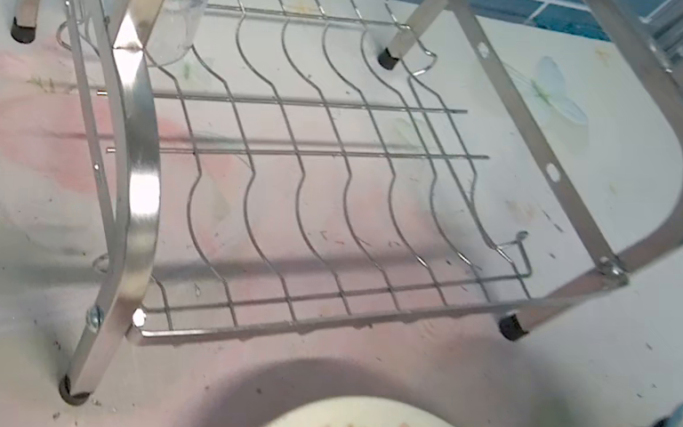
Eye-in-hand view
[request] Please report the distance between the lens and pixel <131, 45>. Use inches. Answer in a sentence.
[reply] The distance between the lens and pixel <131, 45> is 7.7 inches.
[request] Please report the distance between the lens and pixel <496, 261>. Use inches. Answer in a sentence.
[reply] The distance between the lens and pixel <496, 261> is 19.8 inches.
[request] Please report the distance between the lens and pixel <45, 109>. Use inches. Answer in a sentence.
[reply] The distance between the lens and pixel <45, 109> is 13.5 inches.
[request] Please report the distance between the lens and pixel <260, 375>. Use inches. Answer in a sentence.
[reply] The distance between the lens and pixel <260, 375> is 13.3 inches.
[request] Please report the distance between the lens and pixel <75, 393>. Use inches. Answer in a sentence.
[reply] The distance between the lens and pixel <75, 393> is 10.2 inches.
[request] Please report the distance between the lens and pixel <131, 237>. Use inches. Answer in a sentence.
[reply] The distance between the lens and pixel <131, 237> is 7.5 inches.
